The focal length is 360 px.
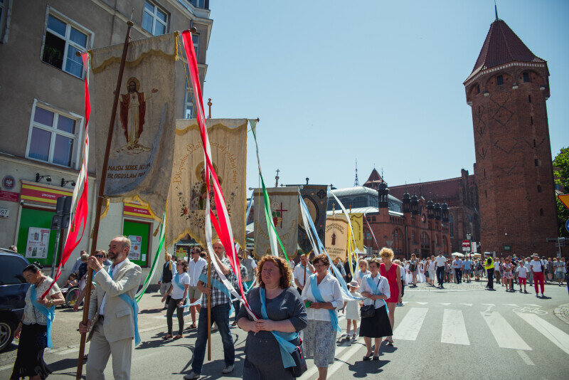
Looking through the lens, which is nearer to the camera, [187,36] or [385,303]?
[187,36]

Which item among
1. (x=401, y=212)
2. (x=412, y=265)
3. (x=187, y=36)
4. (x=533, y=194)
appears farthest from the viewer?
(x=401, y=212)

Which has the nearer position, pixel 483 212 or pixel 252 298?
pixel 252 298

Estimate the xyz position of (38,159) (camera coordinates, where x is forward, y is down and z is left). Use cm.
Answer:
(1276, -111, 878)

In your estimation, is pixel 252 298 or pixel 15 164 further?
pixel 15 164

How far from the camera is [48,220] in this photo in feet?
42.2

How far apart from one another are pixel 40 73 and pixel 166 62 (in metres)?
10.6

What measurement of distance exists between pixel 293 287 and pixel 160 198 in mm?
2654

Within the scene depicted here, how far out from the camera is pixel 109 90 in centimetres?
554

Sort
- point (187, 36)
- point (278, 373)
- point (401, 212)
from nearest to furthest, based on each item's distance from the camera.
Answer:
point (278, 373), point (187, 36), point (401, 212)

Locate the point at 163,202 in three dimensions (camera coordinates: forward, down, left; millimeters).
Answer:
(5184, 181, 1750)

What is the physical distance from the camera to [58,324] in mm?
8633

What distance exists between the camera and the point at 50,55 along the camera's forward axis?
13289 mm

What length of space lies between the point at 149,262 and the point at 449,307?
1290cm

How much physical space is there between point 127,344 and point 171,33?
167 inches

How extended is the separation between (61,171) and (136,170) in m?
10.1

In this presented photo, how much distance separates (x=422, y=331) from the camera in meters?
8.65

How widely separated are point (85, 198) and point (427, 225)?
58823 millimetres

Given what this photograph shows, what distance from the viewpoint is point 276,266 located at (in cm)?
343

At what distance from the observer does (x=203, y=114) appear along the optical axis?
4656mm

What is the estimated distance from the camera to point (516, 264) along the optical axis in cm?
2564

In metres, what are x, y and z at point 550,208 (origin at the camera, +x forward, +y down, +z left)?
(41.34, 2.10, -30.76)

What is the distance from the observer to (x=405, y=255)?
50750 mm
